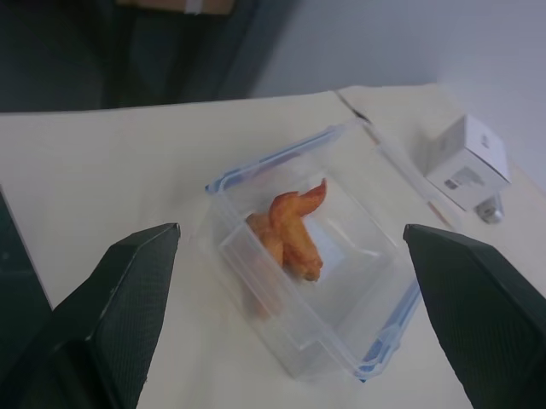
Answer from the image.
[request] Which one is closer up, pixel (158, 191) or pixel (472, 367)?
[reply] Pixel (472, 367).
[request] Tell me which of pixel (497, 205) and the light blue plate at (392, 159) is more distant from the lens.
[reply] I don't see any light blue plate in this image.
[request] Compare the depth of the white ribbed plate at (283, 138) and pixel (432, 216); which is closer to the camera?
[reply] I can't find the white ribbed plate in this picture.
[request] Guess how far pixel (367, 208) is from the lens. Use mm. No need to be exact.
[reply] About 361 millimetres.
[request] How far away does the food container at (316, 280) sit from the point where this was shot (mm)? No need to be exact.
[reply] About 274 millimetres.
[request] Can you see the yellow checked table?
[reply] No.
